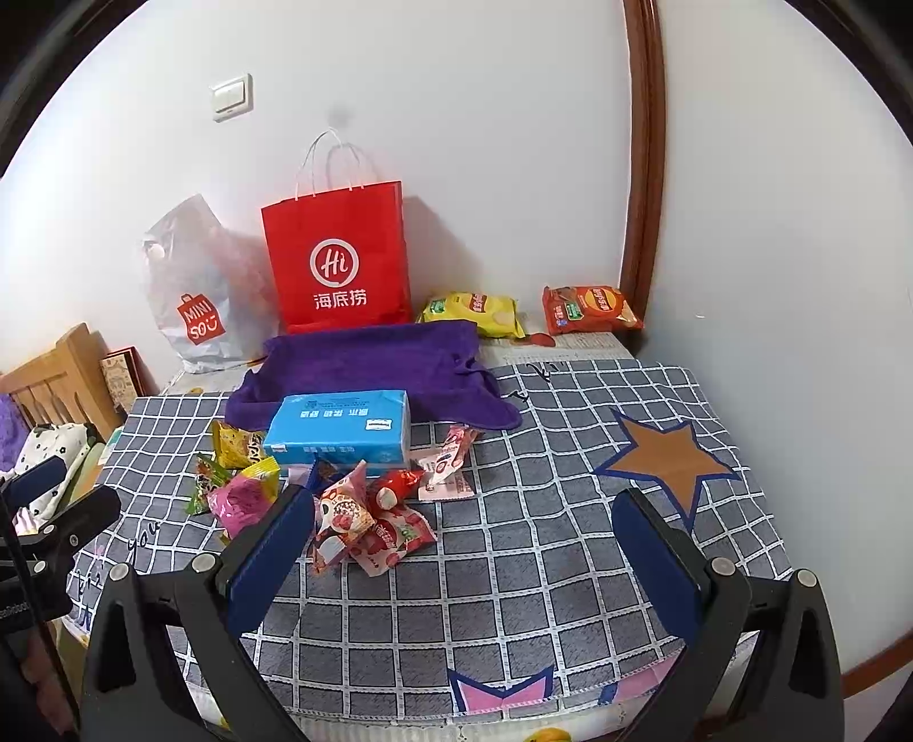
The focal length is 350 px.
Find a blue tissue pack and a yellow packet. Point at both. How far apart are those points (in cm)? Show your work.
Blue tissue pack: pixel (343, 428), depth: about 34.6 cm
Yellow packet: pixel (492, 315), depth: about 61.6 cm
Offset across the image: about 24.5 cm
Depth offset = 61.6 - 34.6 = 27.0 cm
Straight-line distance = sqrt(offset across the image^2 + depth offset^2) = sqrt(24.5^2 + 27.0^2) = 36.5 cm
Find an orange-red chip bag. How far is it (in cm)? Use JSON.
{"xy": [572, 307], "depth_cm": 63.8}
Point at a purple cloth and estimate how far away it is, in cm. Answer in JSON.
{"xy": [429, 362], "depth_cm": 54.3}
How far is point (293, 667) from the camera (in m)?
0.191
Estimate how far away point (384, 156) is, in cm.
52.2
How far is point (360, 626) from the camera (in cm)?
23.0
